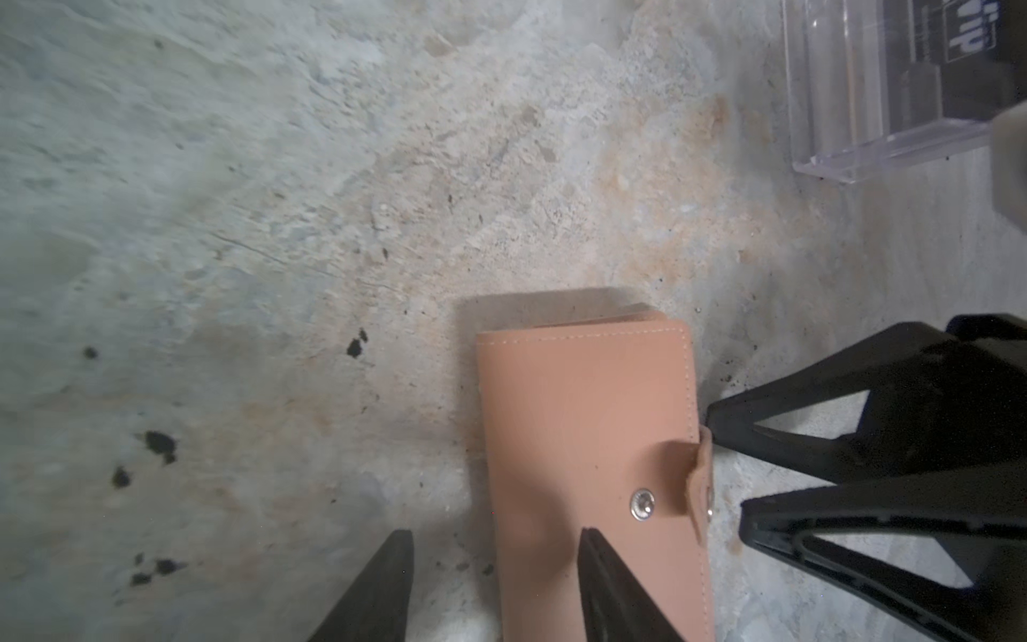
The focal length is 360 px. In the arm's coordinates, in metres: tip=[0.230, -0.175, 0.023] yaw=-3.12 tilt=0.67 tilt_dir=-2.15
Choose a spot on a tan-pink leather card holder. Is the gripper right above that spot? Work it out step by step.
Tan-pink leather card holder: at (594, 431)
Where the gripper would land: (488, 539)
Error right in the image ≈ 0.028 m
Error up in the image ≈ 0.026 m
Image right, in the arm's axes = (cos(yaw), sin(yaw)) = (cos(-3.12), sin(-3.12)) = (-1.000, -0.022)
Image up, in the arm's axes = (-sin(yaw), cos(yaw)) = (0.022, -1.000)
Move = error right × image right + error up × image up = 0.028 × (-1.000, -0.022) + 0.026 × (0.022, -1.000) = (-0.027, -0.027) m
Goal = tip + move = (0.230, -0.175) + (-0.027, -0.027) = (0.203, -0.202) m
Distance to move = √((-0.027)² + (-0.027)²) = 0.038 m
Lined up (within 0.02 m)? 0.038 ≥ 0.02, so no
